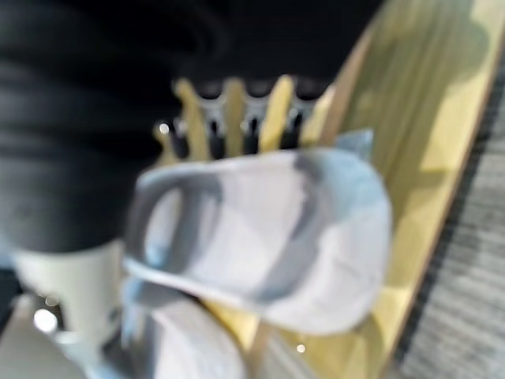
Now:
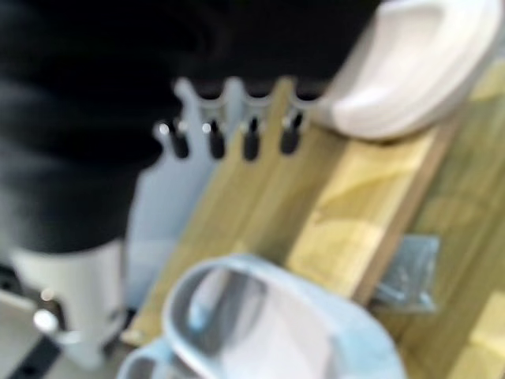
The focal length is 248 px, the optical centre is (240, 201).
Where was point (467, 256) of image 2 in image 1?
[401, 142]
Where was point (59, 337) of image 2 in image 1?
on the gripper
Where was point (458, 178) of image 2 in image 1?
[387, 67]
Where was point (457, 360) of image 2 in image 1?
[400, 235]
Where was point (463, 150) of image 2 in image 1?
[390, 36]
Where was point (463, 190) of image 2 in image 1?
[393, 79]
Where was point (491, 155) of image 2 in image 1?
[417, 36]
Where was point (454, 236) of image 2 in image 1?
[388, 126]
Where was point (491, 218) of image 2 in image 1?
[420, 100]
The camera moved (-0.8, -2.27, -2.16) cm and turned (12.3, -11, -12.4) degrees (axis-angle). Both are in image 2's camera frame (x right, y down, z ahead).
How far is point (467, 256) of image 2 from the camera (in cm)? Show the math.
In image 1: (401, 142)
Lens distortion: small
Corrected for the turn = (401, 142) rotated by (-12.3, 11, 12.4) degrees = (481, 238)
Disparity in y = 238 - 256 = -18 px
Pixels from centre = 238 - 201 = 37 px
Depth = (focal length * move down - pixels from centre * move ahead) / disparity = (248 * (-2.27) - 37 * (-2.16)) / (-18) = (-562.96 - (-79.92)) / (-18) = -483.04 / (-18) = 26.8 cm
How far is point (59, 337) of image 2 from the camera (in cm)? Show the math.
In image 1: it moves with the camera, so can't triangulate
Depth by eye ≈ 11.3 cm
